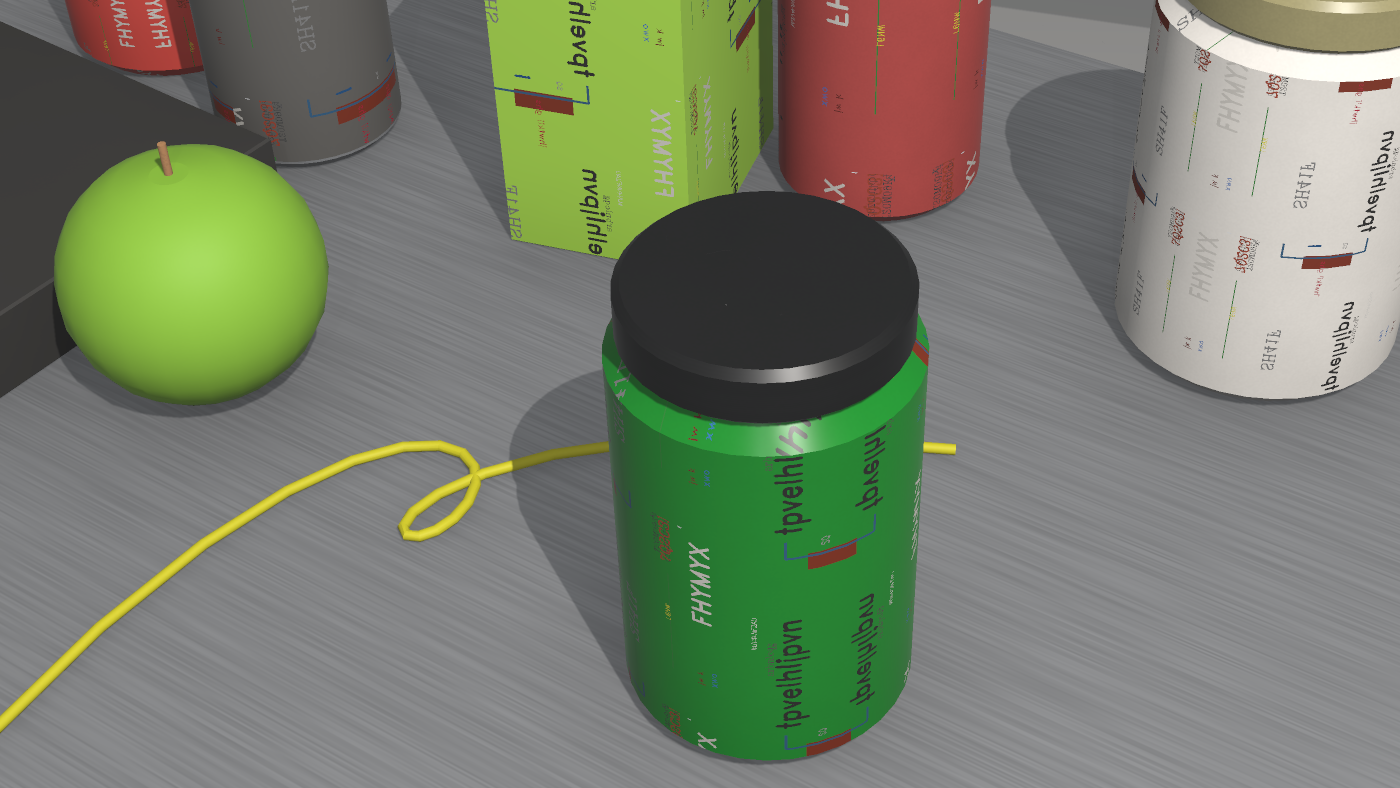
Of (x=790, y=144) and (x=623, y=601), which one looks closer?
(x=623, y=601)

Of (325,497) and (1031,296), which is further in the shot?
(1031,296)

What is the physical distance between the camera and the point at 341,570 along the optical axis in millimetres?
555

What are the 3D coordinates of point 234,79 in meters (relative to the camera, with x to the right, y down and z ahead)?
(-0.158, -0.106, 0.681)

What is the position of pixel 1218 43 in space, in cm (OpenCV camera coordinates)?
(13.6, -9.2, 52.9)

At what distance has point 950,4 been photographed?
615 mm

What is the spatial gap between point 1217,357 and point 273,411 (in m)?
0.28

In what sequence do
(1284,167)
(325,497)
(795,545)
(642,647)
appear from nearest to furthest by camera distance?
(795,545)
(642,647)
(1284,167)
(325,497)

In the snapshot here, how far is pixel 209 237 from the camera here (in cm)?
56.3

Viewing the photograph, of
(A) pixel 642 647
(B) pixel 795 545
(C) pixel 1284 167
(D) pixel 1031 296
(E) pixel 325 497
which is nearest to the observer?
(B) pixel 795 545

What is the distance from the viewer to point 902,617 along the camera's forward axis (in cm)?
48.7

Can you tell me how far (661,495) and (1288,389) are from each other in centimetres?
22.9

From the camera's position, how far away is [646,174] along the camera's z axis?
630 mm

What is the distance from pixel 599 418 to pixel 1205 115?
0.19 m

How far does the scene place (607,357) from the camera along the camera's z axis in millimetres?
451

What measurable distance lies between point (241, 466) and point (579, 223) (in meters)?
0.14

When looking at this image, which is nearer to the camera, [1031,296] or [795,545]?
[795,545]

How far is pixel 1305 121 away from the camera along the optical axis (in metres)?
0.53

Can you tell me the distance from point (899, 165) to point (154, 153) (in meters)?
0.23

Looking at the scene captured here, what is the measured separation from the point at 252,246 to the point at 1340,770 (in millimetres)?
322

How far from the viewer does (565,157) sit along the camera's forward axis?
2.089ft

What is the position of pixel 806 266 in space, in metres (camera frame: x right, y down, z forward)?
(0.023, -0.028, 0.443)

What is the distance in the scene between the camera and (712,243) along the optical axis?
0.45 meters
